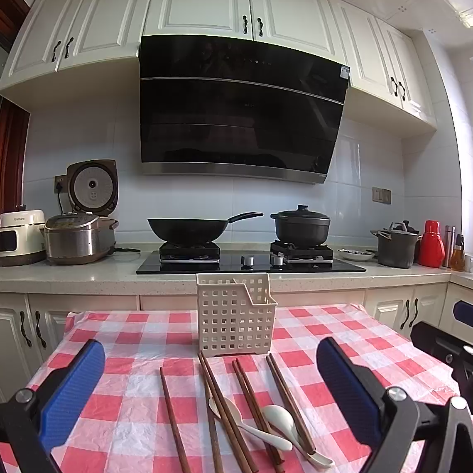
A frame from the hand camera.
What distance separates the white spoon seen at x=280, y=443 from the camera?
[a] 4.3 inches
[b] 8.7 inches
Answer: b
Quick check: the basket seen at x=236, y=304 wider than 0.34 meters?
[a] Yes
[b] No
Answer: b
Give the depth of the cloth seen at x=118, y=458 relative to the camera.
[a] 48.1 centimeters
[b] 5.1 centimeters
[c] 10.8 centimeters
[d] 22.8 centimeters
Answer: d
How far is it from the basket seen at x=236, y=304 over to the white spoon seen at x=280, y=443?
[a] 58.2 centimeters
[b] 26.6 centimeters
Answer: b
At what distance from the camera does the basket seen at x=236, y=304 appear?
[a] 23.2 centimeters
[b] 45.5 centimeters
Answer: b
